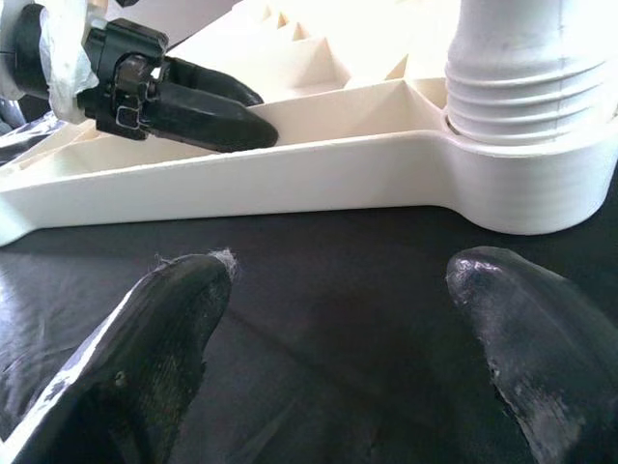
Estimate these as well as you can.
what is distance of pixel (3, 56) to the camera
[a] 19 centimetres
[b] 13 centimetres
Answer:
a
please estimate depth for pixel (57, 270)
[a] 13 centimetres
[b] 4 centimetres
[c] 24 centimetres
[d] 8 centimetres
Answer:
c
Depth estimate for pixel (542, 374), please.
[a] 2 centimetres
[b] 4 centimetres
[c] 1 centimetre
[d] 7 centimetres
Answer:
d
dist pixel (15, 193) to pixel (542, 374)?
[a] 66 centimetres
[b] 14 centimetres
[c] 31 centimetres
Answer:
c
Next, the distance between pixel (3, 56) and pixel (115, 69).
[a] 5 centimetres
[b] 9 centimetres
Answer:
a
